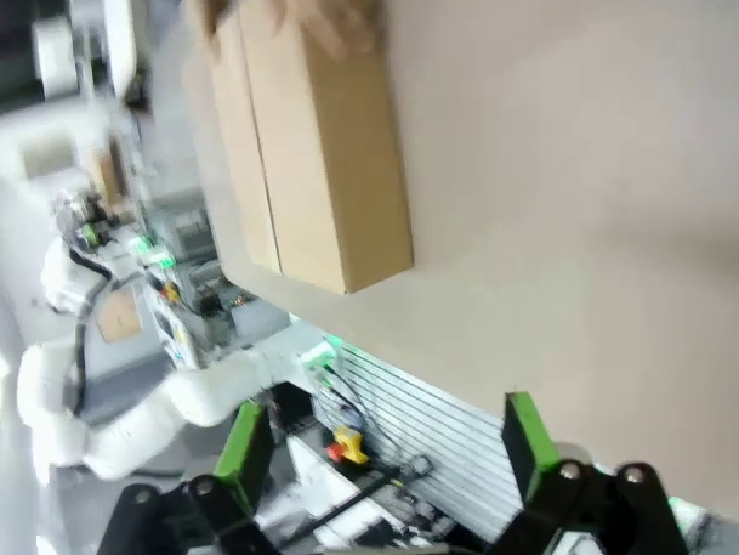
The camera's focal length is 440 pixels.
### Find the depth of the box located at column 325, row 163.
(a) 409 millimetres (b) 657 millimetres
a

### Which is the closer of the two, pixel column 499, row 95 or pixel column 97, row 67?
(a) pixel column 97, row 67 (b) pixel column 499, row 95
b

### Less than 6000 millimetres from the camera: is that where pixel column 33, row 57 is?
(a) Yes (b) No
a

